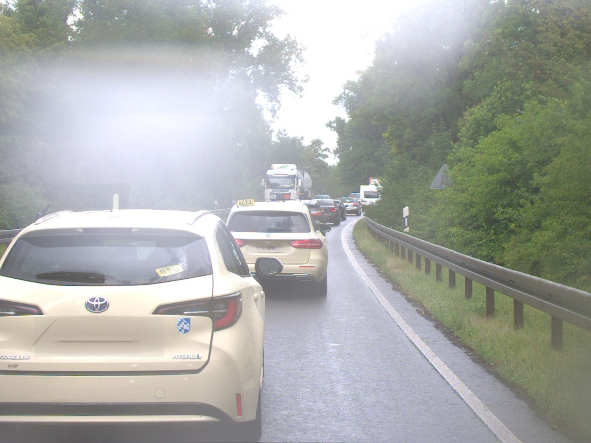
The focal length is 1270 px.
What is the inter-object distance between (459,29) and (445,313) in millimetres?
39357

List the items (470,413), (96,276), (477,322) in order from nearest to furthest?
1. (96,276)
2. (470,413)
3. (477,322)

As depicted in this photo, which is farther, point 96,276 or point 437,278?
point 437,278

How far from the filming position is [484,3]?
4864 cm

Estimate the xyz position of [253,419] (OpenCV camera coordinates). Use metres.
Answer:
(-0.22, 1.06, 6.81)

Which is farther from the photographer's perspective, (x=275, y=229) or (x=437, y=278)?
(x=437, y=278)

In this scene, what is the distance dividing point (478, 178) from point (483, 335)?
19.5 m

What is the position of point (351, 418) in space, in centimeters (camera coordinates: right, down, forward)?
(39, 135, 878)

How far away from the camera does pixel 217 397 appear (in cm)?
678

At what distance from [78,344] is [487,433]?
9.65 feet

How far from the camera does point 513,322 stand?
14170 mm

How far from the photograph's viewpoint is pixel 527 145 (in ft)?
99.1

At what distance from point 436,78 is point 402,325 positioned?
41626mm

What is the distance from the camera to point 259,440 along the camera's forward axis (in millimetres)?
7248

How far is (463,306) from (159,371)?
32.7ft

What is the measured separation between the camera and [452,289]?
63.1 ft

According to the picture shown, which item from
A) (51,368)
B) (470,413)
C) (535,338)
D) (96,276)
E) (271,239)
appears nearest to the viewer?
(51,368)

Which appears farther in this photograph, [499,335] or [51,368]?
[499,335]

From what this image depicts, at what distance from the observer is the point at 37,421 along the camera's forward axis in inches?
261

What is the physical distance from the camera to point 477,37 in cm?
5996

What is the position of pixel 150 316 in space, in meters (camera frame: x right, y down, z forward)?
(-0.77, 0.50, 6.70)

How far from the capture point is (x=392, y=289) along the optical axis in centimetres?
2125

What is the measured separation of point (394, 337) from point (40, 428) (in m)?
7.80
